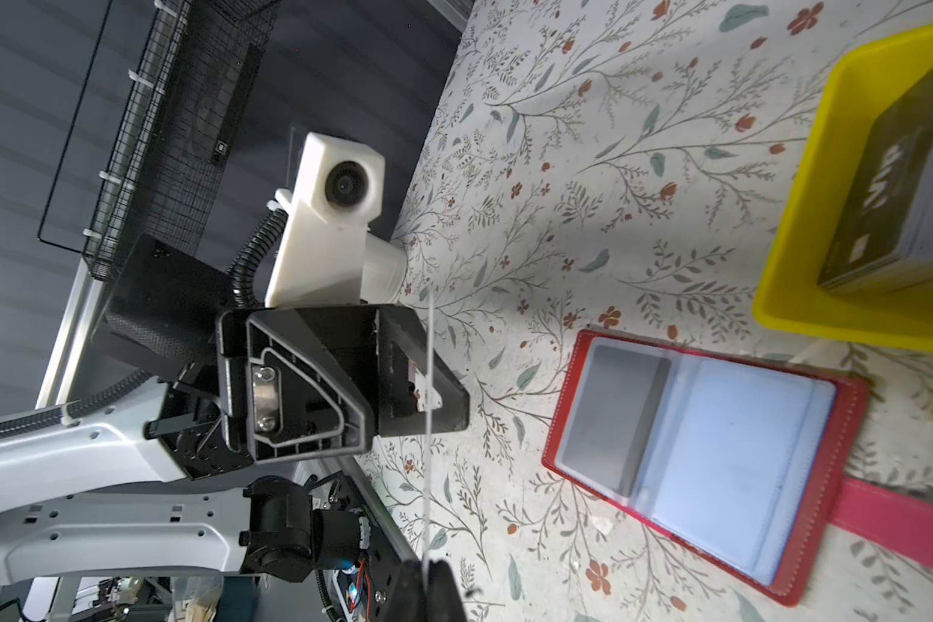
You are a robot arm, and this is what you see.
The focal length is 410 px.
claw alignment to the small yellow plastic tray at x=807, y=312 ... Right 0.18 m, up 0.02 m
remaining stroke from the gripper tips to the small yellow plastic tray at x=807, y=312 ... 0.12 m
